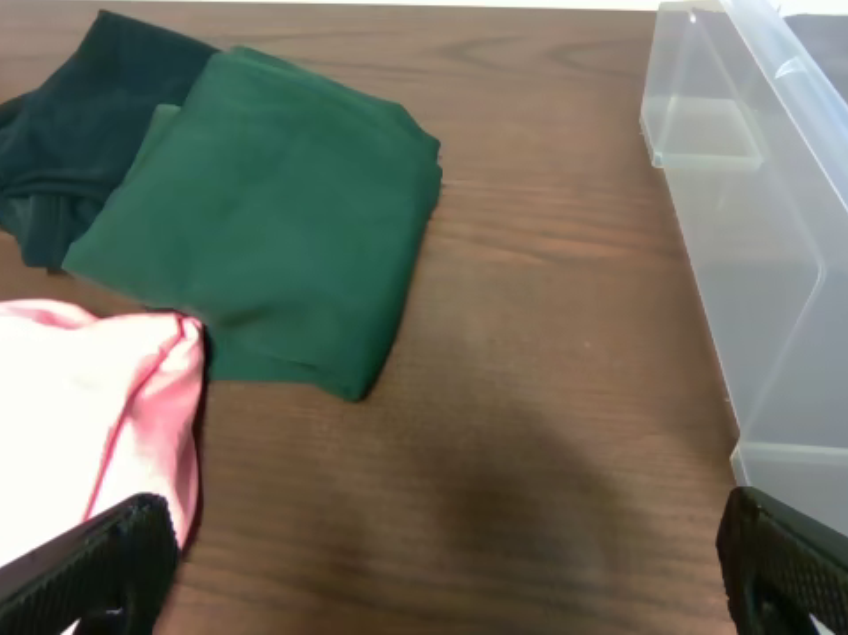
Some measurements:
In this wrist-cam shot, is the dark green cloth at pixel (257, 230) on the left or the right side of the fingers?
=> left
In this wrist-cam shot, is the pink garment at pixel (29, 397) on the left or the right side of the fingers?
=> left
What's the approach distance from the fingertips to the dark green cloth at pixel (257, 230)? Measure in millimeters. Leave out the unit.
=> 159
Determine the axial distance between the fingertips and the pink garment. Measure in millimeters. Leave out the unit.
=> 97
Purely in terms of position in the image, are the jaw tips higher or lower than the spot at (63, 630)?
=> higher
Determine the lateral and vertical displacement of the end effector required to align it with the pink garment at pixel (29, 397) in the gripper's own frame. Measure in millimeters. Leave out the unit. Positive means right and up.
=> -142, -41
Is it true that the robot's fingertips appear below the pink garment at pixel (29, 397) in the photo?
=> yes
